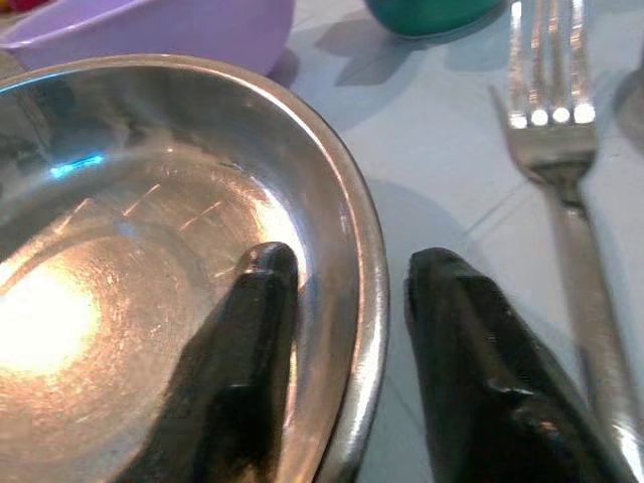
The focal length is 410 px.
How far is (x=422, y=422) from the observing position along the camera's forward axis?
3.40 inches

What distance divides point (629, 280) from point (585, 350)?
0.021m

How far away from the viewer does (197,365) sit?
2.48 inches

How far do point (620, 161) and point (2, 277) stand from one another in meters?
0.203

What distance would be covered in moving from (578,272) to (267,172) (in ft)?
0.299

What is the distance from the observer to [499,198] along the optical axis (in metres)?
0.124

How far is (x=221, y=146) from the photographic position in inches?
5.46

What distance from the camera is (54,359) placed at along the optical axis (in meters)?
0.115

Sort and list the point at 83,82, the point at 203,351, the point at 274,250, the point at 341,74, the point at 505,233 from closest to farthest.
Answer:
the point at 203,351 < the point at 274,250 < the point at 505,233 < the point at 83,82 < the point at 341,74

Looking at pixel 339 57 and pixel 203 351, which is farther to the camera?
pixel 339 57

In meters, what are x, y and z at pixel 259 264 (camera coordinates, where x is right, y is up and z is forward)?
(-0.013, -0.006, 0.083)

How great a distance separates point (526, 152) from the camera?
0.421 feet

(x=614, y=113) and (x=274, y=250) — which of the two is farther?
(x=614, y=113)

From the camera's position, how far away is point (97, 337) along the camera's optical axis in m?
0.117

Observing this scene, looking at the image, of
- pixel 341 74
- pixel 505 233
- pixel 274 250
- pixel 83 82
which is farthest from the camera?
pixel 341 74

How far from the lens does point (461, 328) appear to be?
0.221 feet

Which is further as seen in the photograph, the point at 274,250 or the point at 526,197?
the point at 526,197

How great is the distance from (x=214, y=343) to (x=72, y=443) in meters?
0.070

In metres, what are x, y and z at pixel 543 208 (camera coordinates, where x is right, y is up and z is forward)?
(0.063, 0.008, 0.116)

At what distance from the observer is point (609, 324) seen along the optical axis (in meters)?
0.089

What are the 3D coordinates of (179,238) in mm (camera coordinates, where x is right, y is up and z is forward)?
(-48, -1, 136)

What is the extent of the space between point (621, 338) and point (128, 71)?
0.527ft

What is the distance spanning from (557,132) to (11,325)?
18.3cm
